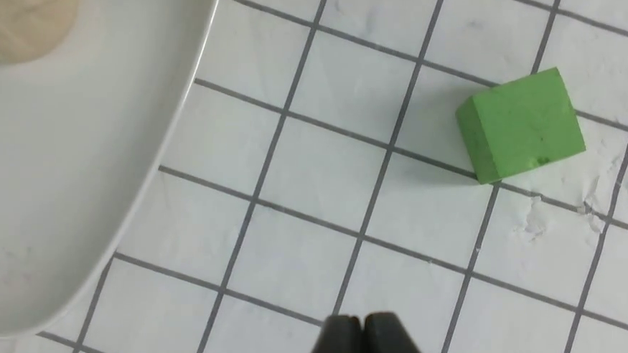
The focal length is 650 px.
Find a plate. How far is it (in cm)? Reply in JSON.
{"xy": [11, 150], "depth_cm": 27.1}
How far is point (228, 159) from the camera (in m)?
0.28
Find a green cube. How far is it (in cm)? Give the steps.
Position in the image: (517, 118)
Endpoints: (465, 144), (573, 108)
Size in pixels = √((573 - 465)² + (144 - 108)²) = 114 px
Physical size ≈ 4.5 cm
Distance = focal length × physical size / size in pixels = 650 × 4.5 / 114 = 25.7 cm
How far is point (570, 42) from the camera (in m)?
0.29
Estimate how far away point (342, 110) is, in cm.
28.5
